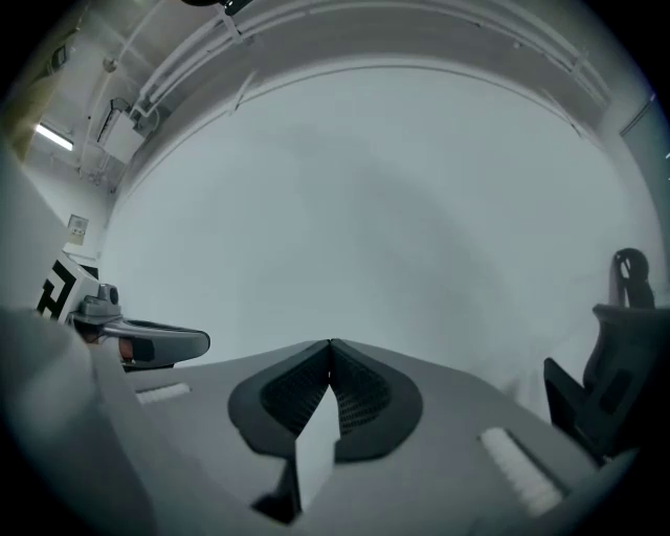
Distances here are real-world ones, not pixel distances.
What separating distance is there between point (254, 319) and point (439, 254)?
457 millimetres

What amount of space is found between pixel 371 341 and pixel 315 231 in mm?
275

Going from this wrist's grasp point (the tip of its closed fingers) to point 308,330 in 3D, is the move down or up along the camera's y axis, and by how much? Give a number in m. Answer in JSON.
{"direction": "down", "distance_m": 0.092}

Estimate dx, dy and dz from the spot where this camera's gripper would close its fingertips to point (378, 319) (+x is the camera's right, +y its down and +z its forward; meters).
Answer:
(0.100, 0.061, 0.205)

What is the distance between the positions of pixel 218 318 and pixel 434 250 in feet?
1.915

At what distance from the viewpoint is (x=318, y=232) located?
36.4cm

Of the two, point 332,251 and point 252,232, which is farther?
point 252,232

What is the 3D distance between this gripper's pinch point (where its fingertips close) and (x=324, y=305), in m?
0.233

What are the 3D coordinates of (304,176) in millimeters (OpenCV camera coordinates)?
(-81, -243, 397)

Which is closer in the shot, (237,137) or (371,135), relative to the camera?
(371,135)

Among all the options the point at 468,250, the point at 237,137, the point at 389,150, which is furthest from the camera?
the point at 237,137

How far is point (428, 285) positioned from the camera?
30.3 centimetres

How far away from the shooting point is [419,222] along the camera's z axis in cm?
32.5

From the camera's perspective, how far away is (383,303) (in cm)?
31.5

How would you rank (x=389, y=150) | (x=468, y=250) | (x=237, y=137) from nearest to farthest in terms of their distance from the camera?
(x=468, y=250) < (x=389, y=150) < (x=237, y=137)

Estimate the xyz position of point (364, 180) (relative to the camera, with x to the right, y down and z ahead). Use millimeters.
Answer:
(78, -211, 364)

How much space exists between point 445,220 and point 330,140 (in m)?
0.392

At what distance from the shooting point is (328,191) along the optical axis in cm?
37.7

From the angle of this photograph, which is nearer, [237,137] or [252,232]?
[252,232]

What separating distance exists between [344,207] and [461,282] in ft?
1.028

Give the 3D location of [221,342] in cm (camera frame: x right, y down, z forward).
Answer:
(-31.8, 22.1, 36.6)

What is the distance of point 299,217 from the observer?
0.379m

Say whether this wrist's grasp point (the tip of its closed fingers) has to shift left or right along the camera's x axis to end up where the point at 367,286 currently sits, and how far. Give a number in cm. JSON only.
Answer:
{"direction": "right", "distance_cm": 7.9}

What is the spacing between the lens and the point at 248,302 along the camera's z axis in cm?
36.9

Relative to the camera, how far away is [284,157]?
16.70 inches

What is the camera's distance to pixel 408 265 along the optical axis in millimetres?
317

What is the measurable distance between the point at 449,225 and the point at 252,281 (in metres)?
0.494
